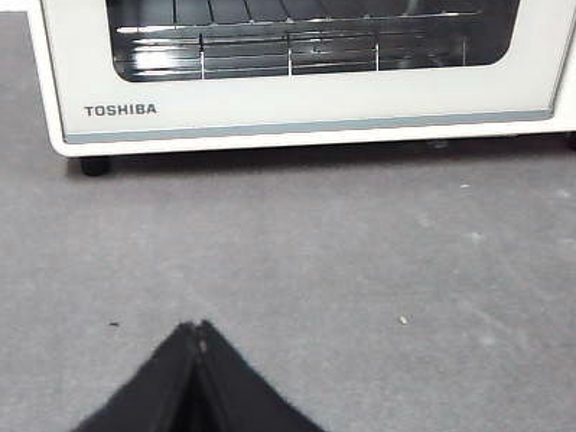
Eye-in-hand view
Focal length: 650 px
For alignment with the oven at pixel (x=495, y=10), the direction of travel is right.
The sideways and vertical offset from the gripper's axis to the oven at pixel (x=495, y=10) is 16 cm to the right and 5 cm up.
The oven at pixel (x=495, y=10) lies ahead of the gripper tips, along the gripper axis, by 27 cm.
